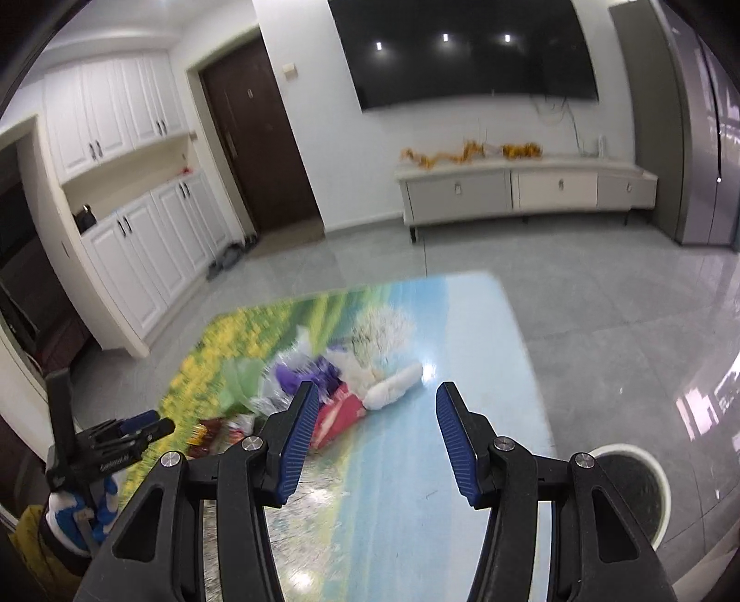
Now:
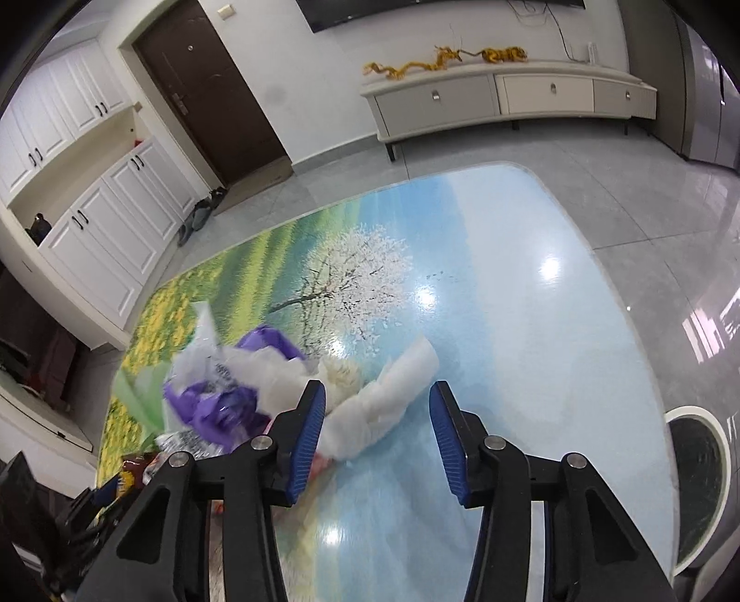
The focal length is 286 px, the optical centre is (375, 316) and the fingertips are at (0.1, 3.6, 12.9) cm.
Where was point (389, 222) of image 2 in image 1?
[406, 305]
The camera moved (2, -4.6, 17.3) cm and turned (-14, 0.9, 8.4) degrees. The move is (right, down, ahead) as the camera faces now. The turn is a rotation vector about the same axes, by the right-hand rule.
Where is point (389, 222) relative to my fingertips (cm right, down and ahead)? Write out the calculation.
In image 1: (406, 305)
Lens distortion: small
With the camera's turn undone = (406, 305) rotated by (14, -0.9, -8.4) degrees = (395, 229)
Disparity in y = 229 - 222 = 7 px, too small to triangulate
Estimated depth ≈ 23.8 cm
Right of the camera ≈ 1.2 cm
Down from the camera ≈ -8.0 cm
From the fingertips = (right, down, depth) - fingertips = (1.2, -8.0, 23.8) - (0.1, 3.6, 12.9) = (1.1, -11.6, 10.9) cm
Between the fingers? no
